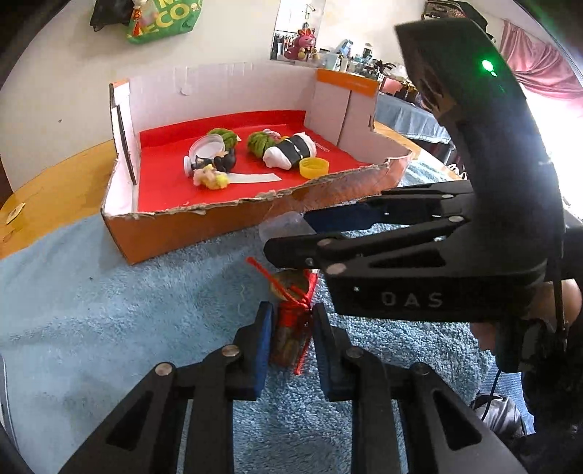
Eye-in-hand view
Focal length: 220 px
please estimate depth for the blue rug located at (109, 310)
Report lengths in centimeters. Tell me briefly.
Answer: Estimated at 10.5 centimetres.
Estimate the distance between the camera and pixel (275, 291). Report lengths in centimeters. Tell me briefly.
Answer: Maybe 12.4 centimetres.
Which is nearer to us in this shot, pixel (203, 169) or pixel (247, 439)? Tell me briefly.
Answer: Pixel (247, 439) sits closer.
Quick sanity check: pixel (348, 155) more than 65 centimetres out from the camera? Reply YES or NO.
Answer: NO
Tell me the distance between the camera and pixel (122, 370). Report lengths in centimeters. Tell me briefly.
Answer: Around 8.5 centimetres.
